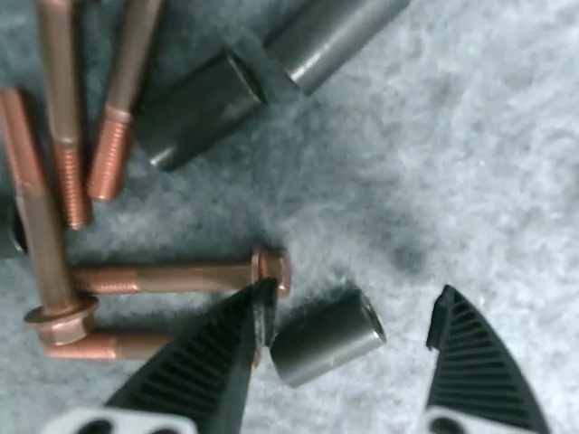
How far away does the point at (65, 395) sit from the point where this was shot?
15.0 cm

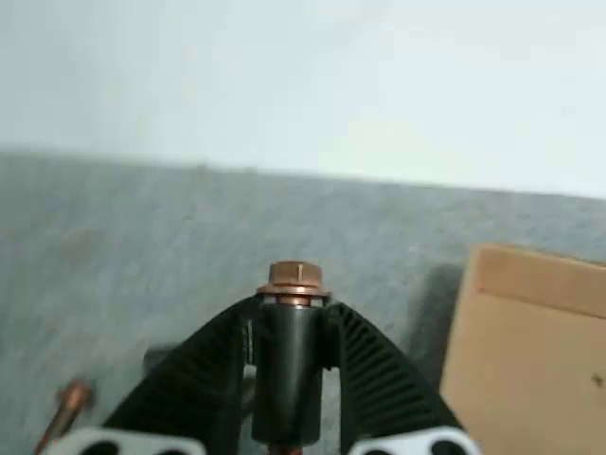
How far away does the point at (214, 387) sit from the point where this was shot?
8.5 cm

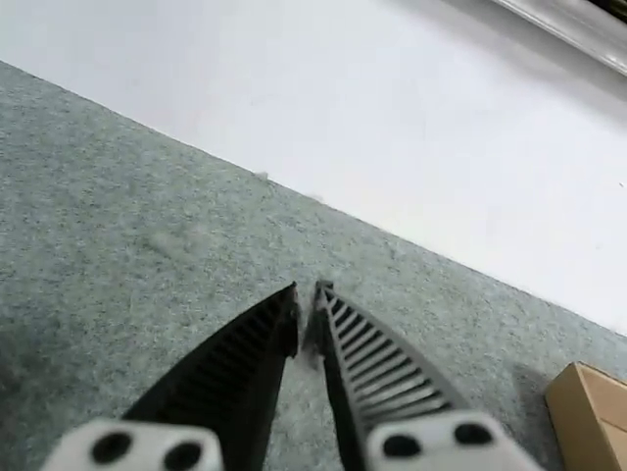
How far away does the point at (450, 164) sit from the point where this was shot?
44.9 cm

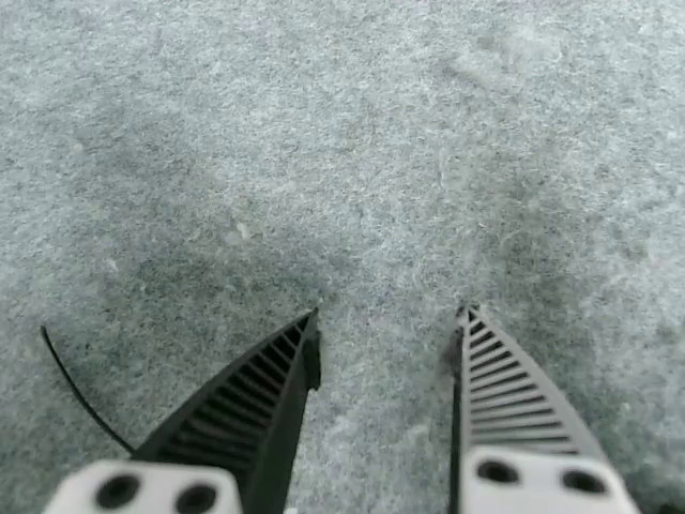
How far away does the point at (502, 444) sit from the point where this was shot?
8.2 cm

